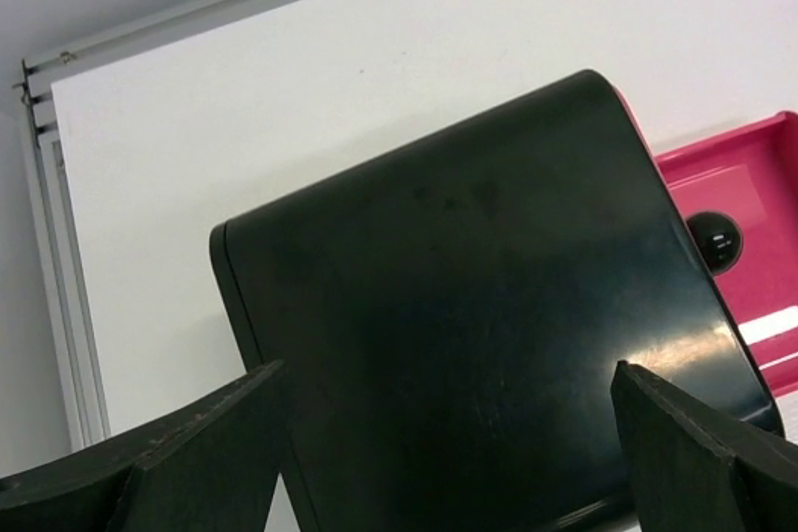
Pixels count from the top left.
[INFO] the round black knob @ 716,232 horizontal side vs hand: right
